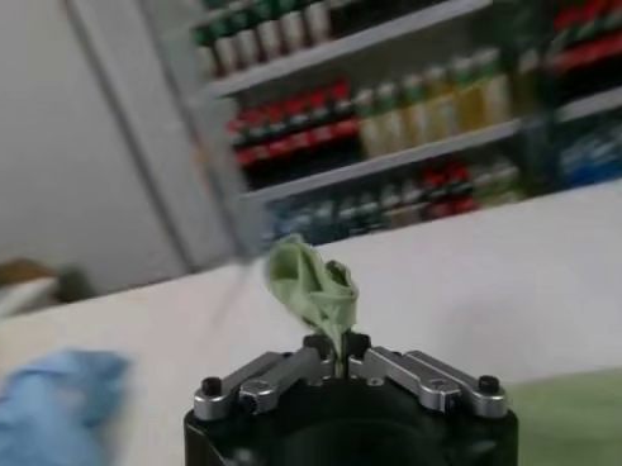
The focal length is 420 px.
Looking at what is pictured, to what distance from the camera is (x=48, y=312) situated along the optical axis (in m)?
0.820

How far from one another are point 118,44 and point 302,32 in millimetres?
1097

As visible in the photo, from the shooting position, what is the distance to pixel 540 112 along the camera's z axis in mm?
1132

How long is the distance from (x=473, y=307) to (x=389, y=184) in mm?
1117

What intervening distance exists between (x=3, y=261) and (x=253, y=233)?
6.233ft

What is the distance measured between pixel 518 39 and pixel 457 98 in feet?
0.711

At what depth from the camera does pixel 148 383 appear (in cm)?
50.6

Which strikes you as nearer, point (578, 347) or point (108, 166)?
point (578, 347)

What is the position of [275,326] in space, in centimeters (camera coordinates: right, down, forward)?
(-4.5, 11.8, 52.6)

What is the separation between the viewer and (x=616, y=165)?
124.5cm

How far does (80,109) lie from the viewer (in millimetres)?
2038

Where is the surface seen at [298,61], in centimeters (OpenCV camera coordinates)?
(-3.8, -51.2, 125.5)

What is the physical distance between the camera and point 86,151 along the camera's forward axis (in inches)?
83.82

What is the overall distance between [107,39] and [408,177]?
148.9cm

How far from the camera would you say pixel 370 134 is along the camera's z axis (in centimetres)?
131.9

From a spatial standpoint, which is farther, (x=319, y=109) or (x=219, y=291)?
(x=319, y=109)

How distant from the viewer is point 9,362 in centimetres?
68.5

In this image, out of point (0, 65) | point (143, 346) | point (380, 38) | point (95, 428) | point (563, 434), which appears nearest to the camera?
point (563, 434)

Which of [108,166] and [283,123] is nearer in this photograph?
[283,123]

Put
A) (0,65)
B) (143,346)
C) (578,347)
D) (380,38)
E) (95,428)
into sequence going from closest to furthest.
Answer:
(578,347), (95,428), (143,346), (380,38), (0,65)

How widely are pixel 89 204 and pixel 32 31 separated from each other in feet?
2.783

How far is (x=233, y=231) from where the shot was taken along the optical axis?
141.1 cm

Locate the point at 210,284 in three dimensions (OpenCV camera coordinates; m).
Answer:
(-0.165, 0.085, 0.690)
